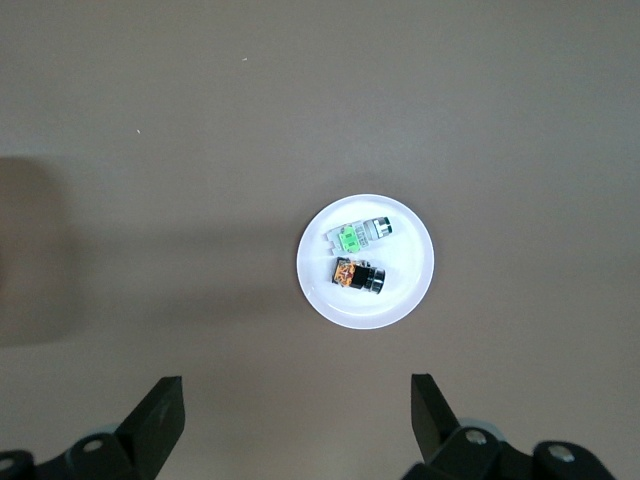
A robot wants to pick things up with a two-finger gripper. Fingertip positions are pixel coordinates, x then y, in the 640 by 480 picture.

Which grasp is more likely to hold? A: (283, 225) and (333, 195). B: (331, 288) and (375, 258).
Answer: B

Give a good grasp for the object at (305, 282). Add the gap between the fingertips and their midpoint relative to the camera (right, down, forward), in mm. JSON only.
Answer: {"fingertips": [[327, 287], [374, 255]], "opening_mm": 77, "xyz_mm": [39, 41, 527]}

